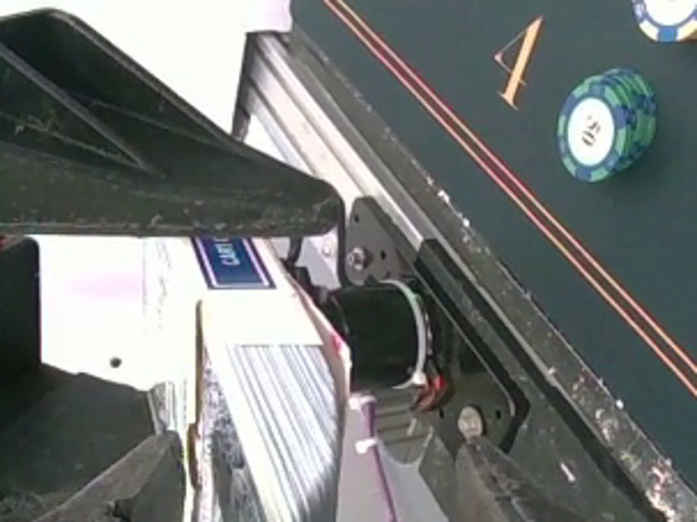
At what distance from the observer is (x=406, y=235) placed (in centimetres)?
55.7

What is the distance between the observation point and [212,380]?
0.508ft

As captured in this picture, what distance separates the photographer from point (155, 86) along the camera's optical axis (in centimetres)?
19.3

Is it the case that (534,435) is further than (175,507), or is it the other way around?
(534,435)

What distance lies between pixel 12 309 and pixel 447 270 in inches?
13.03

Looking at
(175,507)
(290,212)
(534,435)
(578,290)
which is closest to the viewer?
(175,507)

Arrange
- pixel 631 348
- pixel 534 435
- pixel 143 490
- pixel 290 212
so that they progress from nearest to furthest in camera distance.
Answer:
pixel 143 490 < pixel 290 212 < pixel 631 348 < pixel 534 435

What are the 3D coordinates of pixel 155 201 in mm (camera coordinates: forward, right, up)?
(167, -36, 11)

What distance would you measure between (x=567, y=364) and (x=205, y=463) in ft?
0.969

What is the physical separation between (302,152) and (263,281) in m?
0.530

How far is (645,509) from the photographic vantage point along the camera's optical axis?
0.393m

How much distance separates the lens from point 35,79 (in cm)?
17.9

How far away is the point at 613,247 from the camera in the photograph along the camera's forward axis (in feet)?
1.287

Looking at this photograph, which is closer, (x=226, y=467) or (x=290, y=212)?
(x=226, y=467)

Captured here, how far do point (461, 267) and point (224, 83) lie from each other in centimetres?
33.6

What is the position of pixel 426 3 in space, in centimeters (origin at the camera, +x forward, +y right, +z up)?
(50.8, 4.3, 14.0)

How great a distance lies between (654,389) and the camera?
1.235 feet

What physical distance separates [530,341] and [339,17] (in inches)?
10.44

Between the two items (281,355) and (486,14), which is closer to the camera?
(281,355)

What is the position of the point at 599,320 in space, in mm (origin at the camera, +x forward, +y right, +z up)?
(404, 112, -27)

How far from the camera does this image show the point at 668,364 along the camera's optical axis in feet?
1.207

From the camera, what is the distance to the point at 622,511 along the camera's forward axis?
0.406 m

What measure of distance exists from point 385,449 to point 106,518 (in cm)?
50.8
